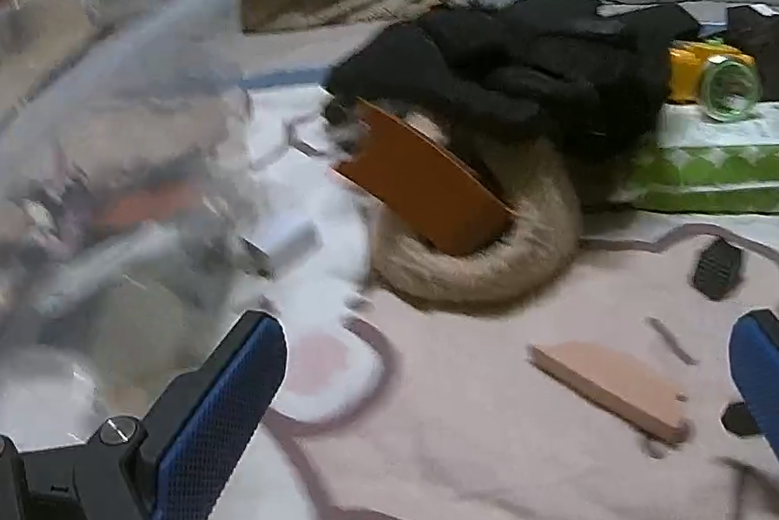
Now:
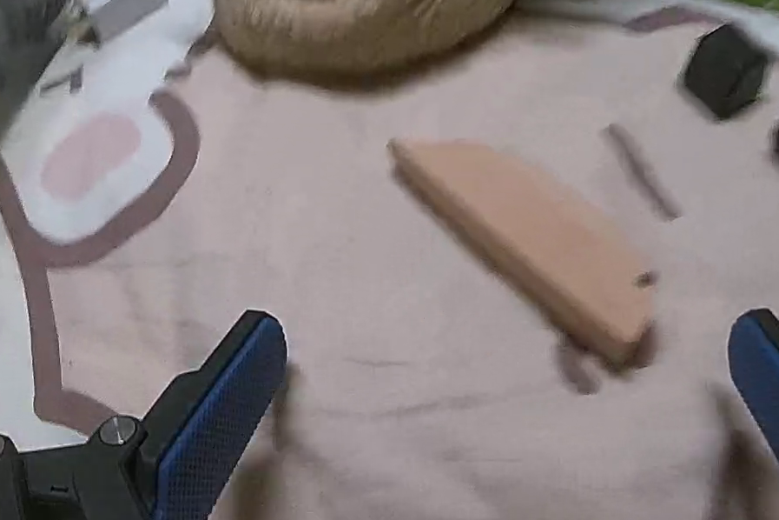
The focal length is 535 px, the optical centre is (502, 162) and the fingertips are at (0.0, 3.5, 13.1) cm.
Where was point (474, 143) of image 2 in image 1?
[579, 341]
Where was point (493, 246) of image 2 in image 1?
[597, 394]
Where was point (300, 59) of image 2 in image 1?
[458, 298]
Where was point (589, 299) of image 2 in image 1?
[653, 412]
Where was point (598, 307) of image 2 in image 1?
[658, 415]
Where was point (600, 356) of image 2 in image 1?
[663, 440]
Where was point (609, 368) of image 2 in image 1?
[669, 445]
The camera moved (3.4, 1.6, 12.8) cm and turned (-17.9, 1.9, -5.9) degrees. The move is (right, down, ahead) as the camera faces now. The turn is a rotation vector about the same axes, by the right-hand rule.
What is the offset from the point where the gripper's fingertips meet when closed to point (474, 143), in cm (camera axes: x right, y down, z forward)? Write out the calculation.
Match in image 1: (579, 341)
Lens distortion: small
With the camera's turn undone = (579, 341) rotated by (17.9, -1.9, 5.9) degrees = (548, 173)
Shift in x = 548 - 474 = 74 px
Pixels from centre = 548 - 502 = 46 px
Depth = (focal length × move right - pixels from centre × move ahead) / shift = (535 × 3.4 - 46 × 12.8) / 74 = (1819 - 588.8) / 74 = 1230.2 / 74 = 16.6 cm
Right of the camera = (x - centre x) × depth / focal length = (474 - 502) × 16.6 / 535 = -0.9 cm
Down from the camera = (y - centre y) × depth / focal length = (143 - 162) × 16.6 / 535 = -0.6 cm
From the fingertips = (right, down, depth) - fingertips = (-0.9, -0.6, 16.6) - (0.0, 3.5, 13.1) = (-0.9, -4.1, 3.5) cm
Between the fingers? no
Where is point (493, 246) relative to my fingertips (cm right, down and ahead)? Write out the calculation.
Match in image 1: (597, 394)
Lens distortion: too large to triangulate
Estimated depth ≈ 14.0 cm
Right of the camera = (x - centre x) × depth / focal length = (493 - 502) × 14.0 / 535 = -0.2 cm
Down from the camera = (y - centre y) × depth / focal length = (246 - 162) × 14.0 / 535 = 2.2 cm
From the fingertips = (right, down, depth) - fingertips = (-0.2, 2.2, 14.0) - (0.0, 3.5, 13.1) = (-0.2, -1.3, 0.9) cm
Between the fingers? maybe
